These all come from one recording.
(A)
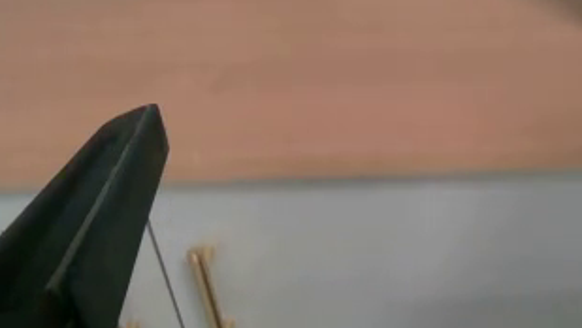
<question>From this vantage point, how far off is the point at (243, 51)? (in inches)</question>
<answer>about 17.9 inches</answer>
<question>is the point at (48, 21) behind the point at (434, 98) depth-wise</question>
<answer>yes</answer>
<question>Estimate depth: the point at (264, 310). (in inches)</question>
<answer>about 18.6 inches</answer>
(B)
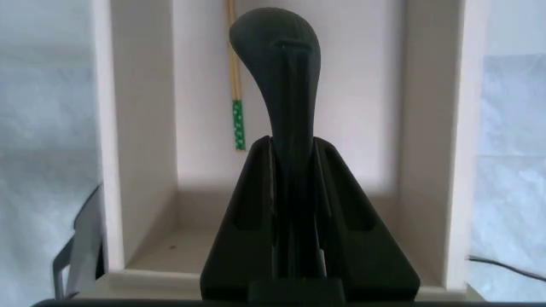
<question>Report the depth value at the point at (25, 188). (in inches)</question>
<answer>about 34.5 inches</answer>
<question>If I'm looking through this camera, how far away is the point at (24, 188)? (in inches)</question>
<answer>about 34.5 inches</answer>
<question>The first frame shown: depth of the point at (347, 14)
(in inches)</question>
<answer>about 19.4 inches</answer>
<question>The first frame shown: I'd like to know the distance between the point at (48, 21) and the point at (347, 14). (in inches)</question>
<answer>about 9.9 inches</answer>
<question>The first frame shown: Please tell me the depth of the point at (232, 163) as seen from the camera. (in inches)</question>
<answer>about 14.1 inches</answer>
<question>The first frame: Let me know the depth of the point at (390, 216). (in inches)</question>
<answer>about 15.4 inches</answer>
